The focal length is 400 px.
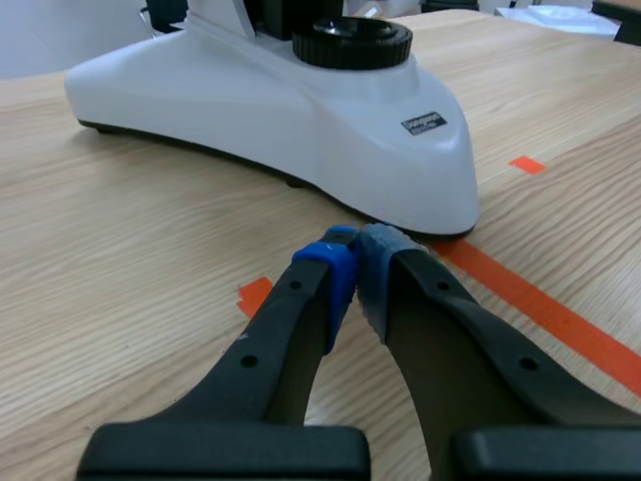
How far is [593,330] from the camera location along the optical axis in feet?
0.559

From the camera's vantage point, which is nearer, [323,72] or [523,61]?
[323,72]

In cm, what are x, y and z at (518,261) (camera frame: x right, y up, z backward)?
(10.1, -0.7, -20.3)

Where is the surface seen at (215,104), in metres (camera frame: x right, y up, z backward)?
(-0.064, 0.085, -0.232)

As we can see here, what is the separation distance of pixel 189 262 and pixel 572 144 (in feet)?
0.975

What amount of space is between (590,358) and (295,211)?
158 millimetres

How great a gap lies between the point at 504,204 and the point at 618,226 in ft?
0.210

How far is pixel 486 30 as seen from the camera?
1.916 feet

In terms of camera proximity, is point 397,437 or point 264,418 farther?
point 397,437

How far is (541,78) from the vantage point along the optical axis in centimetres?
42.4

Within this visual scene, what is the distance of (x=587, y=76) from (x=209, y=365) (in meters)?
0.498

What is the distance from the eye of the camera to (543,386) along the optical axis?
0.062m

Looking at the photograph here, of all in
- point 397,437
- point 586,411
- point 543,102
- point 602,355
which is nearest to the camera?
point 586,411

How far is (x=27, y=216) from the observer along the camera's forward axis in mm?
220

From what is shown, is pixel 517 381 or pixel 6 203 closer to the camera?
pixel 517 381

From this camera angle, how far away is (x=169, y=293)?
181 millimetres

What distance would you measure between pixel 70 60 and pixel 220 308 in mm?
1255

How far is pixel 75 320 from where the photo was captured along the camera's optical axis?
0.168m

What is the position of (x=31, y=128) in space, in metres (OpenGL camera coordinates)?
(-0.228, 0.093, -0.304)

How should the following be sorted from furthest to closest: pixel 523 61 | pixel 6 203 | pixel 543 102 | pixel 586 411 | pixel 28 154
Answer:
pixel 523 61, pixel 543 102, pixel 28 154, pixel 6 203, pixel 586 411

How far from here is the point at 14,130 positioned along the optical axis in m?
0.300

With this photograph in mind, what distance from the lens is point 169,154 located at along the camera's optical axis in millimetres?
276

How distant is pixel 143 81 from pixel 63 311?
157 mm
